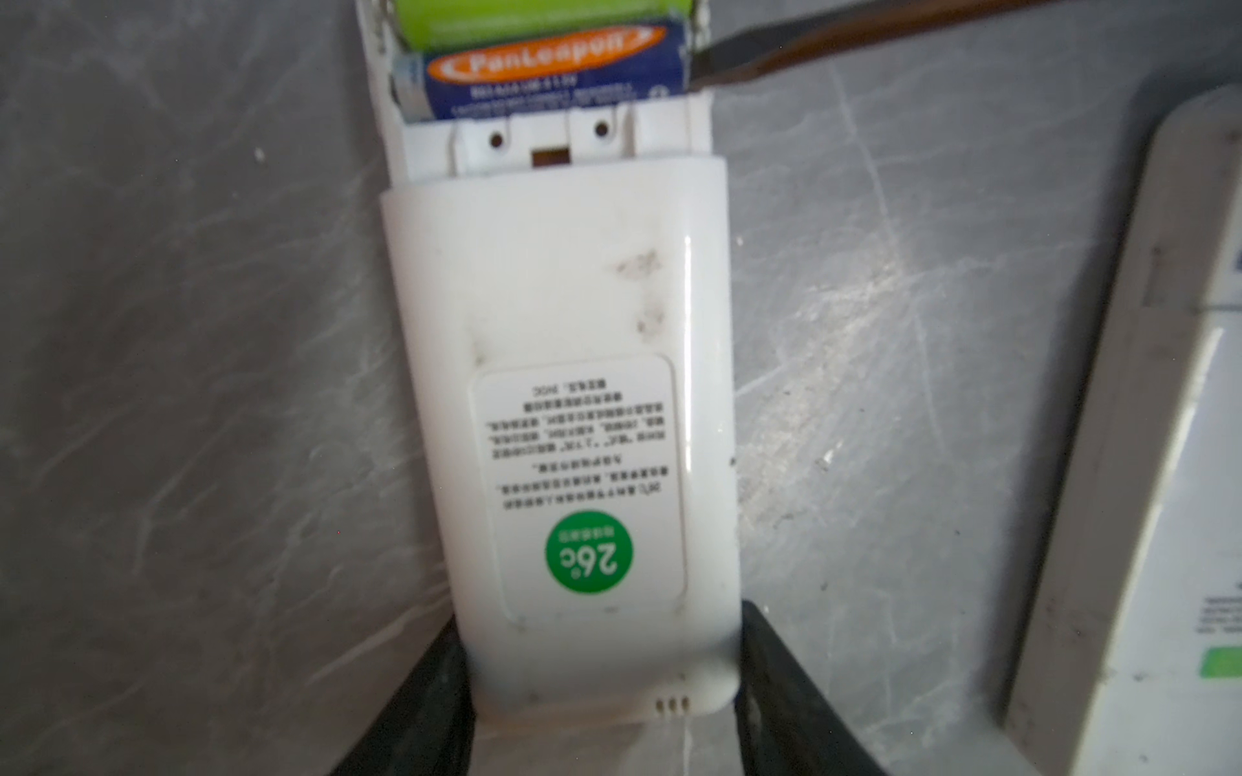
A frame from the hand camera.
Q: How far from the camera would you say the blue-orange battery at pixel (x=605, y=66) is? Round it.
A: 6 centimeters
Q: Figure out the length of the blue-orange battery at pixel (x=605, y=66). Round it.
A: 4 centimeters
